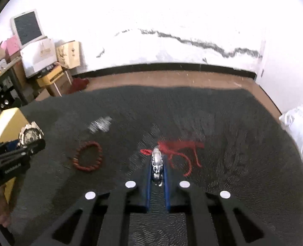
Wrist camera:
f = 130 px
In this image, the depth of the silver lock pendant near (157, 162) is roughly 10.3 cm.
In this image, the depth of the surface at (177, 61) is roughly 132.5 cm.
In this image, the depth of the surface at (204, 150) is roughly 20.7 cm.
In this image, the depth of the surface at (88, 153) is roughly 22.4 cm.
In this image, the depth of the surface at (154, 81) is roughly 126.1 cm.
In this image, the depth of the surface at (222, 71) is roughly 130.4 cm.
